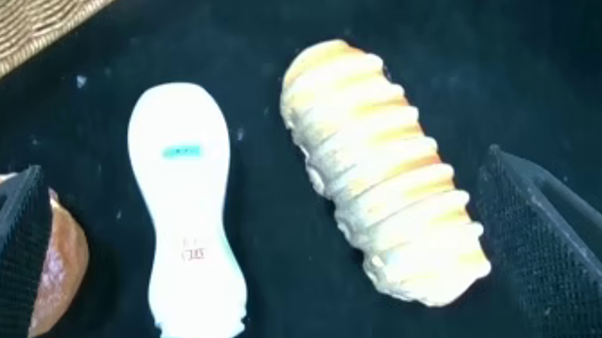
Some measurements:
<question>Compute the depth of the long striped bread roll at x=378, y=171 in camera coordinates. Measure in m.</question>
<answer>0.276 metres</answer>
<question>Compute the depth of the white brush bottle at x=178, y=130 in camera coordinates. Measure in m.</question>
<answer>0.273 metres</answer>
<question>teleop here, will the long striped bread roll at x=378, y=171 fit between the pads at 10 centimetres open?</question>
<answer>yes</answer>
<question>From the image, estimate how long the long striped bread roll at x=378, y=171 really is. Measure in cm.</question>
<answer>14.3 centimetres</answer>
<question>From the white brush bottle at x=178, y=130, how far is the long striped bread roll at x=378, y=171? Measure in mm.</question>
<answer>96 millimetres</answer>
